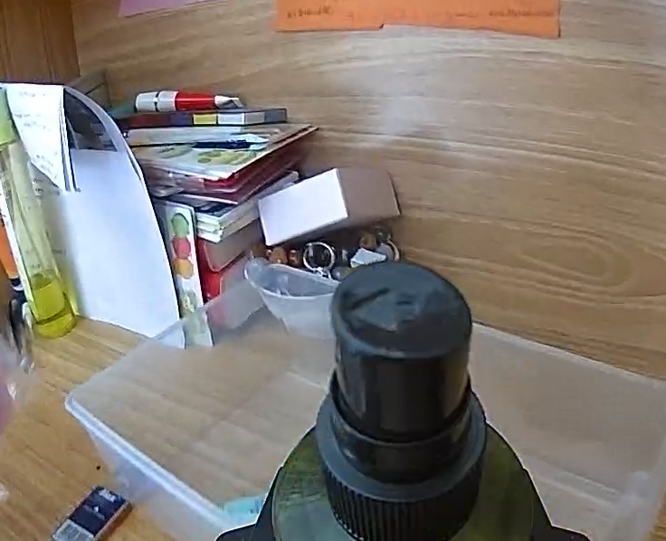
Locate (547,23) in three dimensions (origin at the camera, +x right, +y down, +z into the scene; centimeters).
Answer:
(12.6, -15.7, 30.6)

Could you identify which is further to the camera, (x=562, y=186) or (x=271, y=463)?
(x=562, y=186)

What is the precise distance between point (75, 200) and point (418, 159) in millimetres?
270

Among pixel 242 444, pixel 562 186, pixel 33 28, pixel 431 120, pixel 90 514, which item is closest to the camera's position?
pixel 90 514

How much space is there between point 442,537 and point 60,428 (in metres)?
0.351

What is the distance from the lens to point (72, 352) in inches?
16.89

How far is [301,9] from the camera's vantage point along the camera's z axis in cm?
38.8

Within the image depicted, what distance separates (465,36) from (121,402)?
0.302 meters

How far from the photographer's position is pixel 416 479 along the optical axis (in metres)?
0.064

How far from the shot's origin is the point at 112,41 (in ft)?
1.618

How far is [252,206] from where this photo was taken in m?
0.390

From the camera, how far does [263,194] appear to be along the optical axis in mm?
398

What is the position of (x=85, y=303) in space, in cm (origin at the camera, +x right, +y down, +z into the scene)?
(-22.3, 2.4, 46.9)

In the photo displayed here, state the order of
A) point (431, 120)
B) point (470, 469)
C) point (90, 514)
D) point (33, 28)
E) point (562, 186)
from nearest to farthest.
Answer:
point (470, 469)
point (90, 514)
point (562, 186)
point (431, 120)
point (33, 28)

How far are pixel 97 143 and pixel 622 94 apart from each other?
342 mm

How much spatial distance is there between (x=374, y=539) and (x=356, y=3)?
1.222 feet

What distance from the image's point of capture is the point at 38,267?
42.9 centimetres

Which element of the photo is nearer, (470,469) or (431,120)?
(470,469)

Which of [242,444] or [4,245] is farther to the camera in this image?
[4,245]

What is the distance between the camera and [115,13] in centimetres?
47.4

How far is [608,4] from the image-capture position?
281 mm

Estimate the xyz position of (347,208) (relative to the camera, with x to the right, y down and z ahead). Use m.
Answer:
(0.009, -0.040, 0.357)

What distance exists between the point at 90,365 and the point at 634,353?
411 mm
